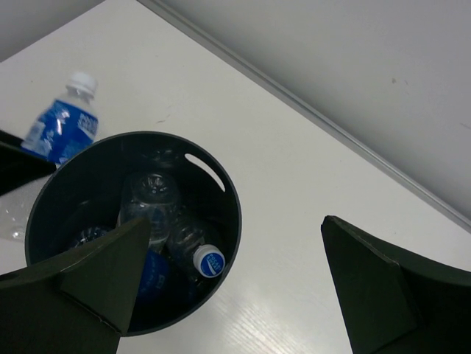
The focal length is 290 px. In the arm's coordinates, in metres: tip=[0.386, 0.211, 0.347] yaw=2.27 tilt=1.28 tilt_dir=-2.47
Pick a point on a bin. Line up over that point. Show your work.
Bin: pixel (221, 243)
Going straight down, the gripper lands at: (223, 265)
Offset right in the picture ≈ -0.002 m
Offset up in the picture ≈ 0.028 m
Picture right, in the arm's axes = (cos(yaw), sin(yaw)) = (cos(2.27), sin(2.27)) = (-0.644, 0.765)
Picture up, in the arm's axes = (-sin(yaw), cos(yaw)) = (-0.765, -0.644)
Move = offset right × picture right + offset up × picture up = -0.002 × (-0.644, 0.765) + 0.028 × (-0.765, -0.644) = (-0.020, -0.020) m
New position = tip + move = (0.386, 0.211) + (-0.020, -0.020) = (0.366, 0.191) m
Distance to move = √((-0.020)² + (-0.020)²) = 0.028 m
Lined up before moving (within 0.02 m)? 0.028 ≥ 0.02, so no
